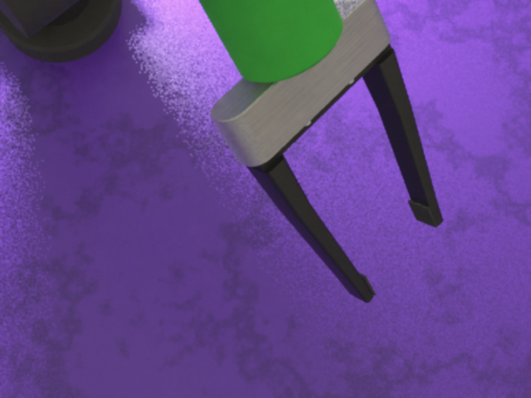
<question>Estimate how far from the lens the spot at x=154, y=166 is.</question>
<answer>It's roughly 0.896 metres from the lens.</answer>
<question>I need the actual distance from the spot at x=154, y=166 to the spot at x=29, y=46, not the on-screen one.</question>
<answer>~0.186 metres</answer>
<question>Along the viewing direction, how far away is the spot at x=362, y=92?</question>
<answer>Close to 0.919 metres.</answer>
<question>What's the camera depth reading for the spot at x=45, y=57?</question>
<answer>The depth is 0.910 metres.</answer>
